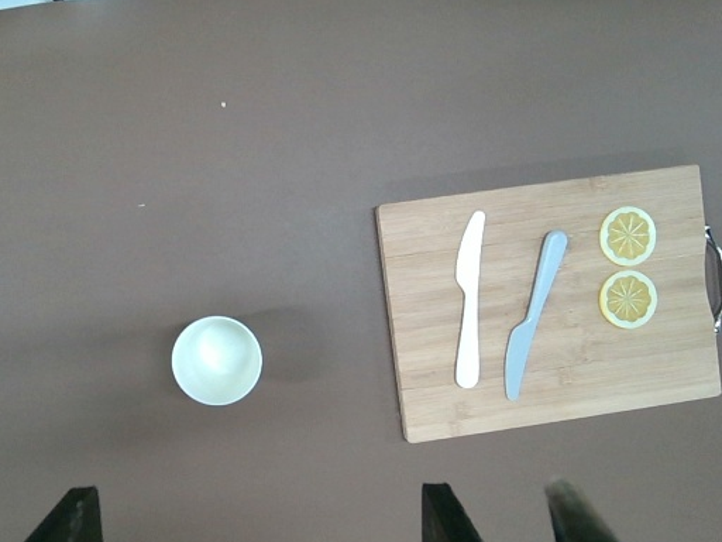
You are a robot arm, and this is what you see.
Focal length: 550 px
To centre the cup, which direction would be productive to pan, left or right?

left

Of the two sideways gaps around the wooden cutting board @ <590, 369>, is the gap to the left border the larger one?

yes

